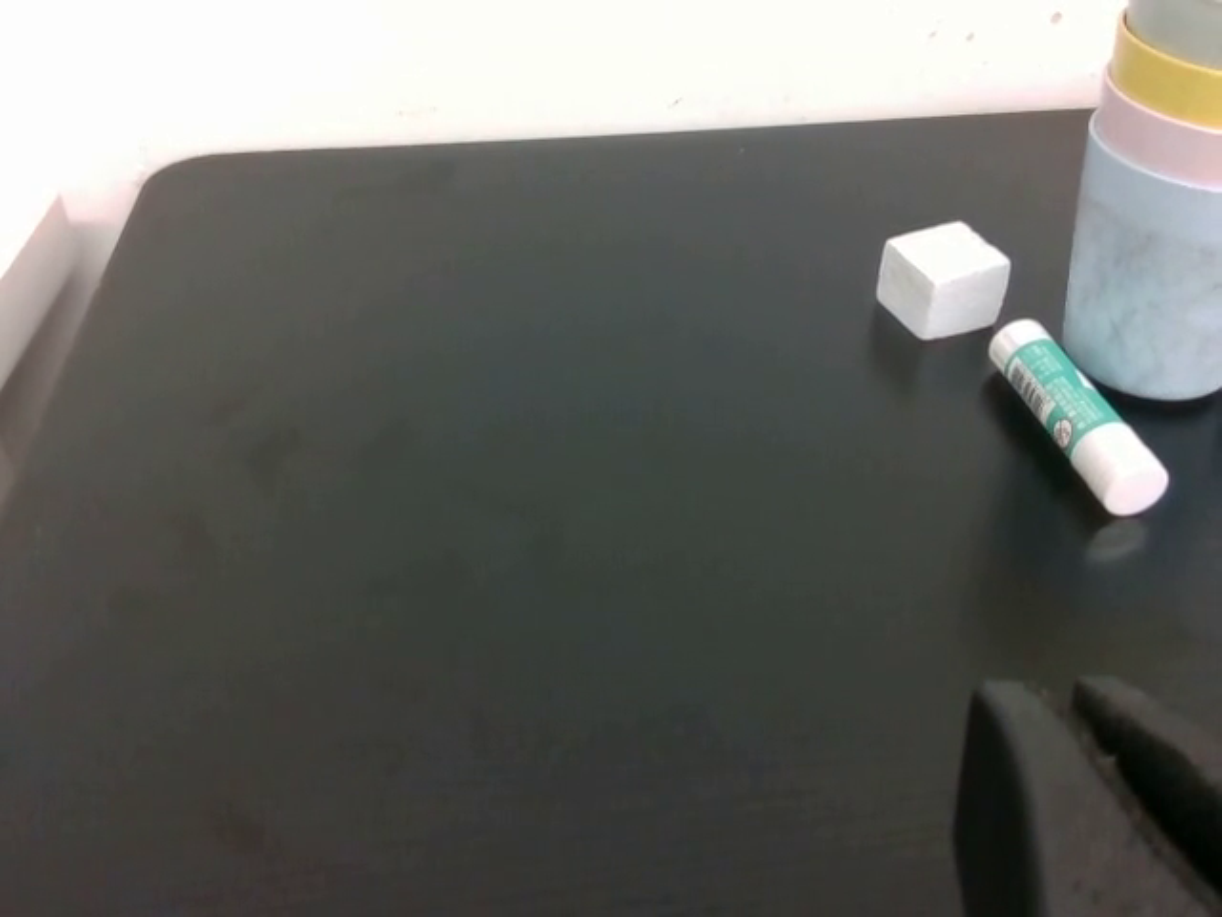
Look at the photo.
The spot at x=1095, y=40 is 3.0 cm above the table.
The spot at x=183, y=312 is 0.0 cm above the table.
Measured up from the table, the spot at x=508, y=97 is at 1.8 cm.
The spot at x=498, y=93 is 2.1 cm above the table.
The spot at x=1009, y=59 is 2.2 cm above the table.
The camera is 24.7 cm above the table.
